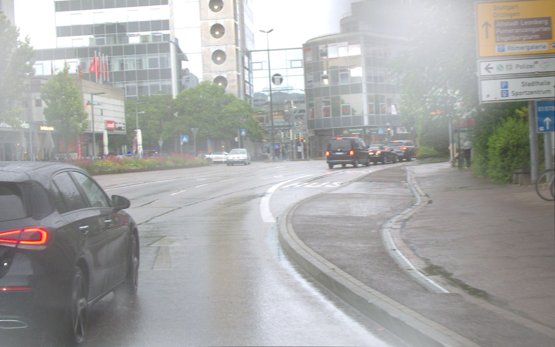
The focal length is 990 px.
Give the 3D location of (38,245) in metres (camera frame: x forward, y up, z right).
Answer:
(6.48, -0.49, -1.55)

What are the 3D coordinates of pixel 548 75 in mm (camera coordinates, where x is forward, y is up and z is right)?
(27547, 2598, 7595)

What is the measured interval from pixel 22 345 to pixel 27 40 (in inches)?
2456

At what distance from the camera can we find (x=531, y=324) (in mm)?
7641

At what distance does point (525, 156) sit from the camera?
103 feet

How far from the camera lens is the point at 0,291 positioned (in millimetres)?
6457

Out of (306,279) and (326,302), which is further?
(306,279)

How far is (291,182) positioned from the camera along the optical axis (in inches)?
1554

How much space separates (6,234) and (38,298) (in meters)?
0.47

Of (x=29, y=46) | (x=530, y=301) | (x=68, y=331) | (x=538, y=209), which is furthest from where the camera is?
(x=29, y=46)

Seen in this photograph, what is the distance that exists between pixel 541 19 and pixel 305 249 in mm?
16751

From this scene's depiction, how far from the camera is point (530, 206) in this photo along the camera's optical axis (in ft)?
64.1

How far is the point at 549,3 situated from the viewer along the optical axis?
90.2 feet

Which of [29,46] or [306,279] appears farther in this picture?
[29,46]

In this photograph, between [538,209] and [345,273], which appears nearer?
[345,273]

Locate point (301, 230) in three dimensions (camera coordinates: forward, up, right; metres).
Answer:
(15.93, -0.97, 0.42)

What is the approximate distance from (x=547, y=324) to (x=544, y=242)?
18.8 feet

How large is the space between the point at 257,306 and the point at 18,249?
3382 millimetres

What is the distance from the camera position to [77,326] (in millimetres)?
7162

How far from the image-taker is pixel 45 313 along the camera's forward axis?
651 centimetres

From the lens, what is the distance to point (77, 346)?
662cm

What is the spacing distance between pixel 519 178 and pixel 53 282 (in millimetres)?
26433

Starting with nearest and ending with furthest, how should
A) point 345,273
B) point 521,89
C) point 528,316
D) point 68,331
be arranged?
point 68,331, point 528,316, point 345,273, point 521,89
